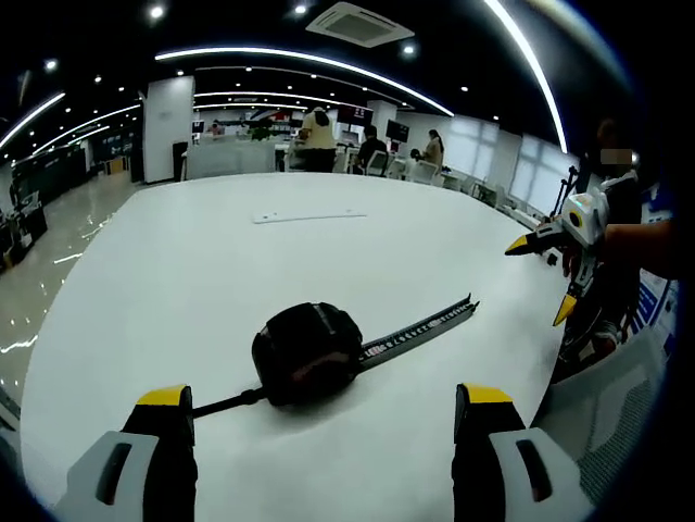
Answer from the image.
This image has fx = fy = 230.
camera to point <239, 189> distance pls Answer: Around 27.0 inches.
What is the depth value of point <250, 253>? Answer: Around 14.3 inches.
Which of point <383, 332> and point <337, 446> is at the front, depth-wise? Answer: Point <337, 446>.
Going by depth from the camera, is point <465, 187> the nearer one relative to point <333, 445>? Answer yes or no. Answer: No.
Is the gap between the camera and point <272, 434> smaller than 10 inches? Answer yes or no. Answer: Yes.
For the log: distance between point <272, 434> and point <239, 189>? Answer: Around 28.7 inches.
